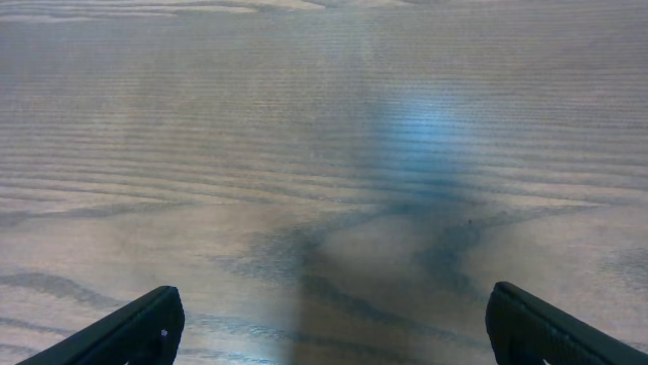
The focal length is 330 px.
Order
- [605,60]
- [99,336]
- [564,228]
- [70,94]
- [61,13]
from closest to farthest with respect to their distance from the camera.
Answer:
[99,336]
[564,228]
[605,60]
[70,94]
[61,13]

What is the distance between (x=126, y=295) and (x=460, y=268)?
0.642ft

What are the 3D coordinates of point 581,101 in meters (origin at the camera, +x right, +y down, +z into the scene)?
(0.176, -0.055, 0.222)

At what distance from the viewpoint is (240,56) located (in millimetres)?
271

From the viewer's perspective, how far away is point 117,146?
246 mm

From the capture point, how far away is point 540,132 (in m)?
0.216

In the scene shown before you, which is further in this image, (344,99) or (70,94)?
(70,94)

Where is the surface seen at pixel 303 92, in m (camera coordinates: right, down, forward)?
(-0.015, -0.068, 0.249)

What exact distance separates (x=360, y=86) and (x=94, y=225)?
0.206 m

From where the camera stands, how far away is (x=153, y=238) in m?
0.212

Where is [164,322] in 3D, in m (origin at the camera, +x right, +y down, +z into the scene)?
(-0.044, 0.039, 0.093)

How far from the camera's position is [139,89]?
0.267 m

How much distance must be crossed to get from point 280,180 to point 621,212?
0.204 metres

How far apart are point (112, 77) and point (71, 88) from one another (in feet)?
0.114

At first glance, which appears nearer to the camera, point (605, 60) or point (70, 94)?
point (605, 60)

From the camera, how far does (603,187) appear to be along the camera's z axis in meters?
0.196

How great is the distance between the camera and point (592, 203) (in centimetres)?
19.3

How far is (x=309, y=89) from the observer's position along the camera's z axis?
0.818ft

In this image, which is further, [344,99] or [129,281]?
[344,99]

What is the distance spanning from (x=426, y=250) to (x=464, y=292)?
3.0 centimetres

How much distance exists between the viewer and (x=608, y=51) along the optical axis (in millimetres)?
237

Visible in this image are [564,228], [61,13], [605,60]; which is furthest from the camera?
[61,13]
